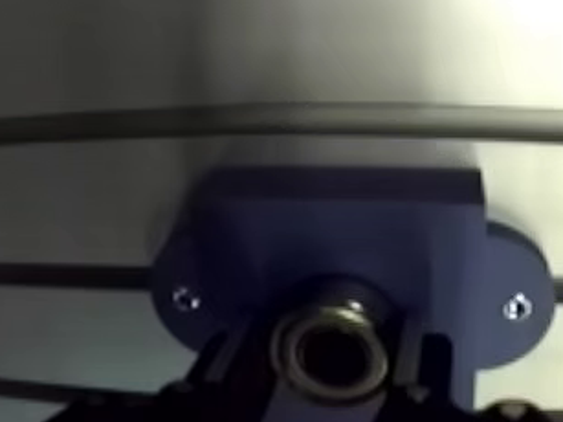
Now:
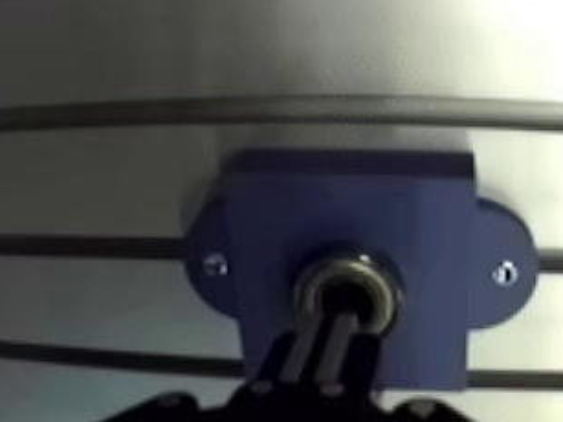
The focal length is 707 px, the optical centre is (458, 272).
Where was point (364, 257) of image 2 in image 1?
[353, 304]
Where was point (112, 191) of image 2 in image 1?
[68, 214]
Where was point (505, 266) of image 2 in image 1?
[517, 300]
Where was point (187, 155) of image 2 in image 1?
[148, 173]
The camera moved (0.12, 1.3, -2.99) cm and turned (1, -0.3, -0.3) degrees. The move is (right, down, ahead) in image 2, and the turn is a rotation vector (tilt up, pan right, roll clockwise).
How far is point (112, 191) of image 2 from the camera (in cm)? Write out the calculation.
Match in image 1: (68, 214)
Lens distortion: too large to triangulate
Depth ≈ 22.4 cm
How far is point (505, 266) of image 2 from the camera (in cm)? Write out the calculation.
Match in image 1: (517, 300)
Lens distortion: small
Without the rotation = (517, 300) rotated by (-1, 0.3, 0.3) degrees = (521, 313)
Disparity in y = 313 - 266 = 47 px
Pixels from centre = 313 - 272 = 41 px
Depth = (focal length × move down - pixels from centre × move ahead) / disparity = (707 × 1.3 - 41 × (-2.99)) / 47 = (919.1 - (-122.59)) / 47 = 1041.69 / 47 = 22.2 cm
